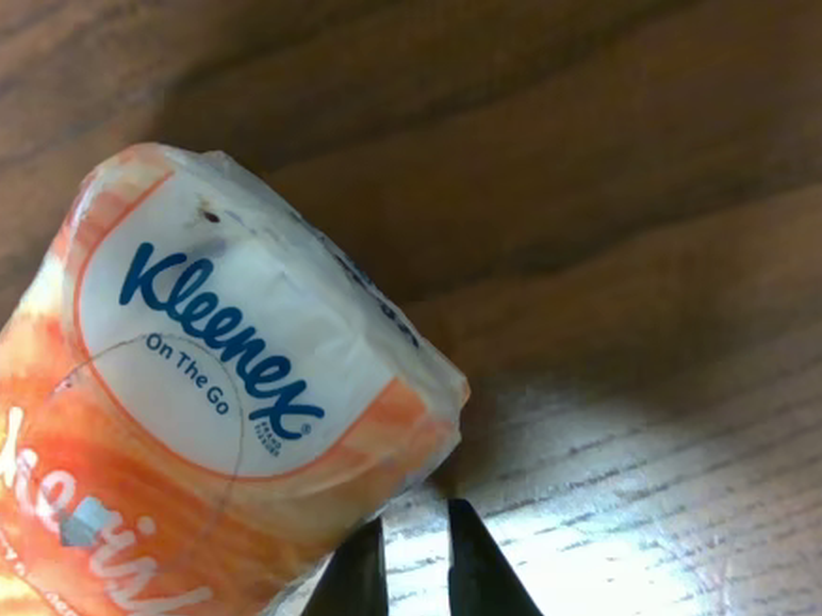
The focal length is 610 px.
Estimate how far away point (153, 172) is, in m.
0.07
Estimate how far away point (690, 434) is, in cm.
9.5
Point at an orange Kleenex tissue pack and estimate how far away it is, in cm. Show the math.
Position in the image: (210, 402)
Edge pixels: (15, 309), (296, 580)
Size in pixels = √((296 - 15)² + (580 - 309)²) = 390 px
Actual size ≈ 4.9 cm
Distance = focal length · actual size / size in pixels = 610 · 4.9 / 390 = 7.7 cm
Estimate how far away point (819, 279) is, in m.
0.09
